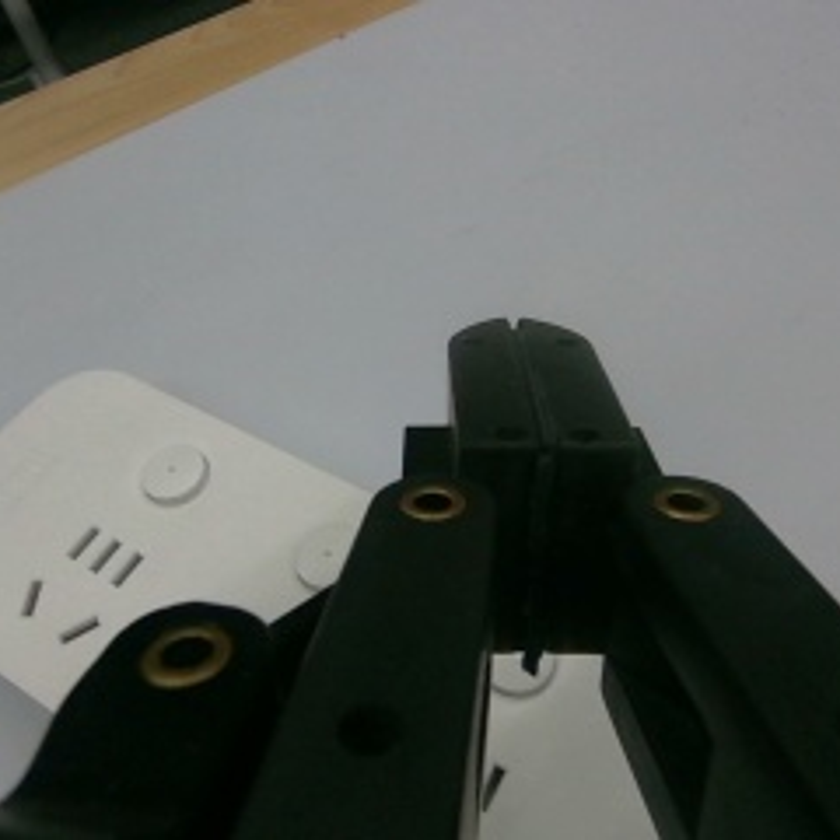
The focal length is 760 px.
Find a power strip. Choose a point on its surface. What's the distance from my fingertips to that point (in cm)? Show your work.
Where the fingertips would meet: pixel (492, 387), depth ≈ 10.8 cm
Power strip: pixel (120, 512), depth ≈ 16.4 cm
Forward = object depth - fingertip depth = 16.4 - 10.8 = 5.6 cm
Right of the fingertips ≈ -7.8 cm
Down from the fingertips ≈ 2.5 cm
Distance = √(forward² + right² + down²) = √(5.6² + (-7.8)² + 2.5²) = 9.9 cm
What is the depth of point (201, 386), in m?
0.224
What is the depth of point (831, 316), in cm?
22.5
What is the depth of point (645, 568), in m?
0.071
